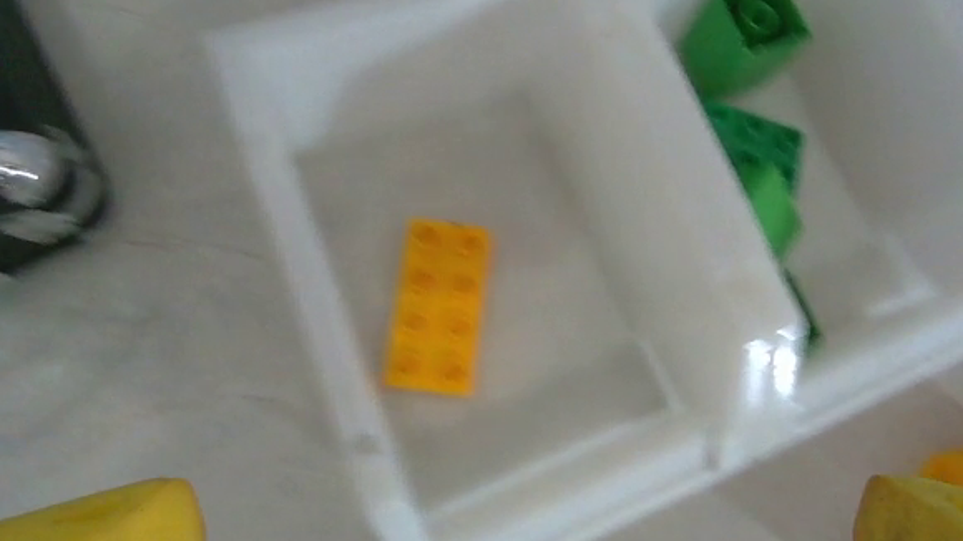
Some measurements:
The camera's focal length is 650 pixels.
In a photo editor, should I drag the chunky yellow plastic brick near (x=434, y=347) left or right to bring it horizontally closer to the green lego near (x=751, y=29)? -> Right.
Panning a tight window horizontally from the green lego near (x=751, y=29) toward the chunky yellow plastic brick near (x=434, y=347): is that a pan to the left or right? -> Left.
Trimming the image upward from its lower edge, which of the chunky yellow plastic brick near (x=434, y=347) or the green lego near (x=751, y=29) is the first to be trimmed off? -> The chunky yellow plastic brick.
Printing this photo line by line beginning at the top, would the chunky yellow plastic brick near (x=434, y=347) start printing later than the green lego near (x=751, y=29)? -> Yes.
